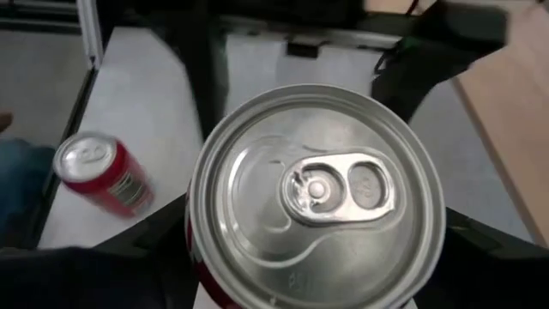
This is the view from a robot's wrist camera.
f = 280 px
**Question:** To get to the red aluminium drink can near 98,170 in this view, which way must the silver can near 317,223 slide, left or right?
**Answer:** left

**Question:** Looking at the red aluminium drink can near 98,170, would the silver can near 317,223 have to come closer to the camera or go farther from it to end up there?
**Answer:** farther

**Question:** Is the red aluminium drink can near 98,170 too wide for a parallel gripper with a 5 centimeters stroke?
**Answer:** Yes.

